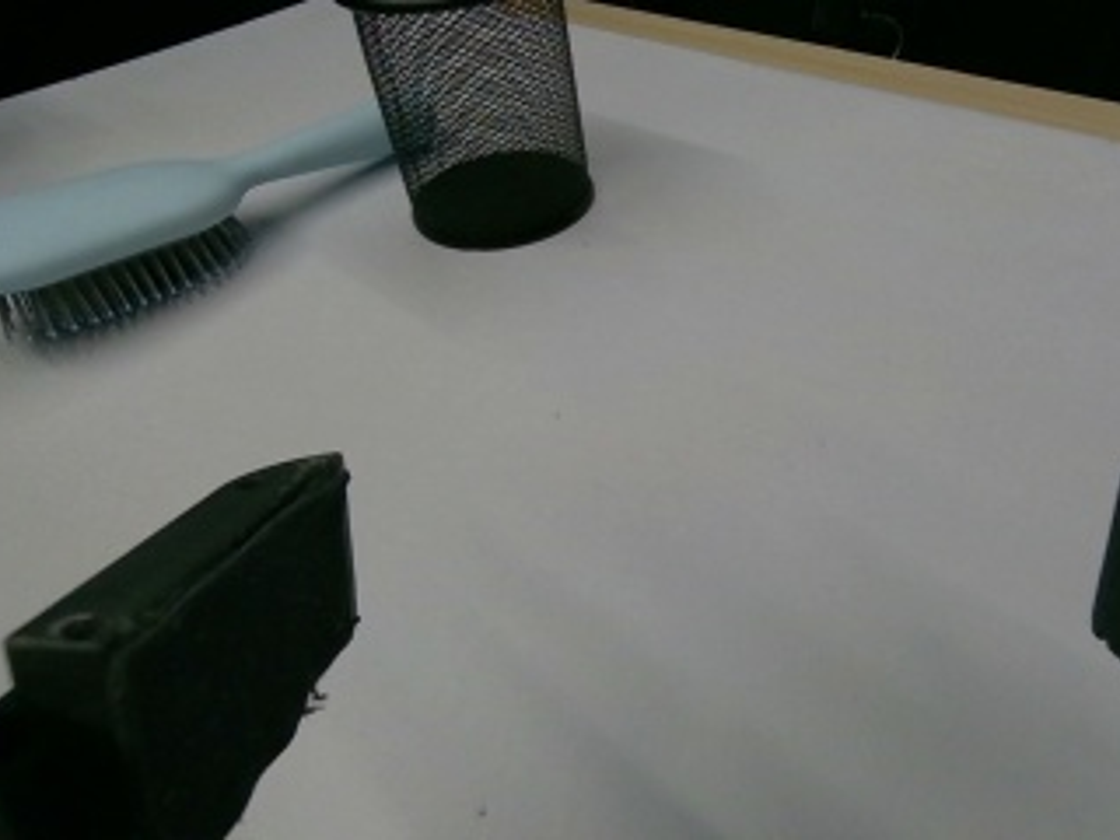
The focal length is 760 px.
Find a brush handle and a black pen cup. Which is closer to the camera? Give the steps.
Brush handle: pixel (344, 138), depth ≈ 36.9 cm
Black pen cup: pixel (470, 61), depth ≈ 27.3 cm
Compare the depths: 27.3 < 36.9
Closer to the camera: black pen cup
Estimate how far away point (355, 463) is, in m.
0.239
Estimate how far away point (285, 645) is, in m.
0.074
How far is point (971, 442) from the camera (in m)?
0.221
